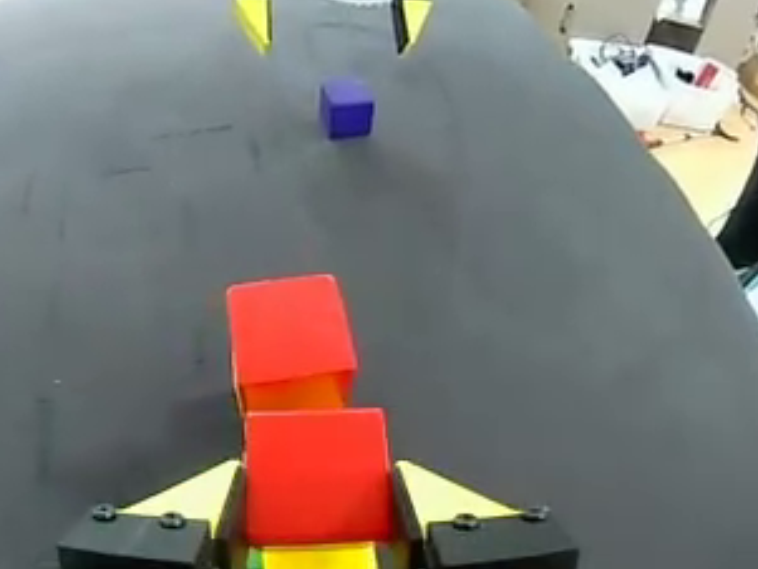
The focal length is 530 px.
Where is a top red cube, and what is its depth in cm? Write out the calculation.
Position in the image: (295, 363)
Endpoints: (233, 350), (351, 339)
Apparent span = sqrt((351 - 233)^2 + (350 - 339)^2) = 119 px
Physical span: about 3.0 cm
Depth = focal length * physical span / apparent span = 530 * 3.0 / 119 = 13.4 cm
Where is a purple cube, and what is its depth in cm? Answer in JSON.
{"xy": [346, 94], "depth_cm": 35.2}
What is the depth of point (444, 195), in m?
0.342
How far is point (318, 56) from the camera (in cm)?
44.1
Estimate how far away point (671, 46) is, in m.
1.814
